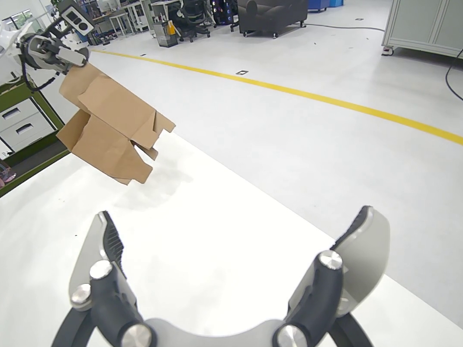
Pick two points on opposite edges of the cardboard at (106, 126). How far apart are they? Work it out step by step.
Actual size ≈ 15.3 cm
Opposite edges: (84, 159), (130, 92)
Size in the image = √((130 - 84)² + (159 - 92)²) = 81 px
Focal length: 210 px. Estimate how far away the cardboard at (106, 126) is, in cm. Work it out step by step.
Distance from the camera = focal length × actual size / size in the image = 210 × 15.3 / 81 = 39.7 cm
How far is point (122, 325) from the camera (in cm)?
6.1
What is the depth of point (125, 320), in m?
0.063
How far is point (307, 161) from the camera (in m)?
1.306
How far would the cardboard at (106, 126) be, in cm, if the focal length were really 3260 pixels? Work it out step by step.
Distance from the camera = focal length × actual size / size in the image = 3260 × 15.3 / 81 = 615.8 cm
